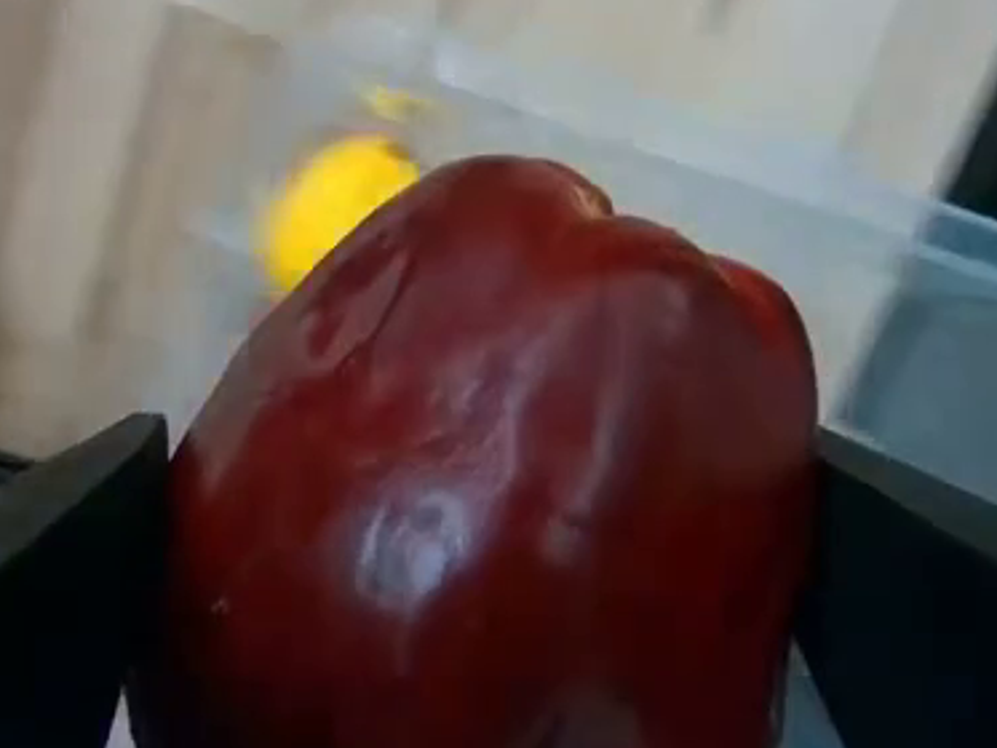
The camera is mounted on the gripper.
How far are the gripper fingertips from the dark red apple located at x=498, y=463? Round it.
Around 0.04 m.

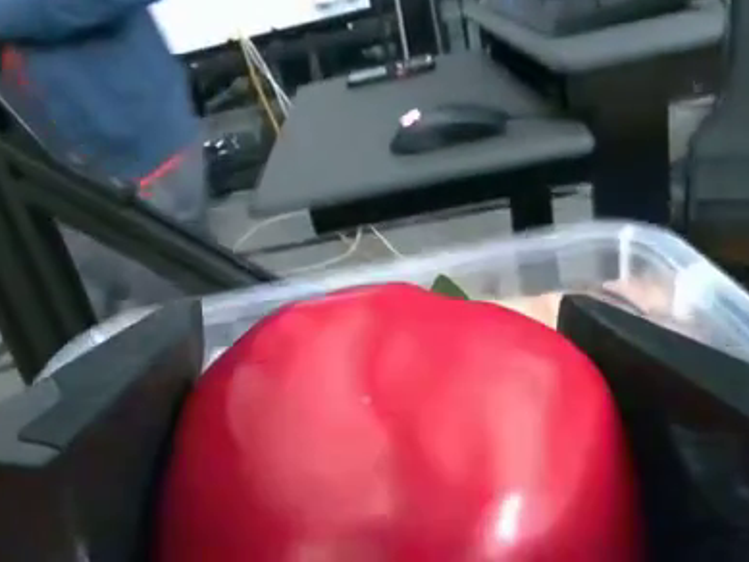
How far are the gripper fingertips from the red apple located at x=397, y=418? Round it.
Around 0.04 m.

